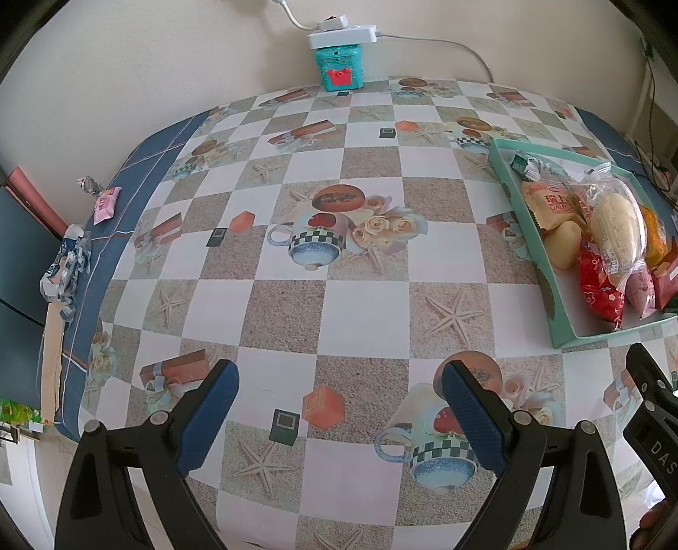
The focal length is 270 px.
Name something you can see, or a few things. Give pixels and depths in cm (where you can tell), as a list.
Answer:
- teal tin [338,68]: 36.0 cm
- pink sweet [107,204]

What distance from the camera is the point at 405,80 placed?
40.0 centimetres

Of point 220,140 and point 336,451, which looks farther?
point 220,140

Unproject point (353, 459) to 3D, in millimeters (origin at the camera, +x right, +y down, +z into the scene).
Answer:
(10, 123, 147)

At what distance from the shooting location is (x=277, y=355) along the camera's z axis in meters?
0.193

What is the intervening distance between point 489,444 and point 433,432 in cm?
10.2

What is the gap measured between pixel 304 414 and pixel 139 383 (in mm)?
181

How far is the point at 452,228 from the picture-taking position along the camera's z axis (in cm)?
22.3

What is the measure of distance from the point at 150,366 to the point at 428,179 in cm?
34.3

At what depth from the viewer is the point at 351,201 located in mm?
257

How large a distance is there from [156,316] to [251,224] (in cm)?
14.3

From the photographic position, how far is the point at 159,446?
0.162 ft

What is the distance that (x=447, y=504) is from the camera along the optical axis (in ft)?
0.387

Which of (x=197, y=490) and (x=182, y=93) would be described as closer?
(x=197, y=490)

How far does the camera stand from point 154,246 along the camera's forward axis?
28.5cm

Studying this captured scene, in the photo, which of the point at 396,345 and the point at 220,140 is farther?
the point at 220,140

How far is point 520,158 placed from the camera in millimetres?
223

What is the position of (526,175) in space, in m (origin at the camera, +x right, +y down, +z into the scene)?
(0.184, -0.101, 0.201)
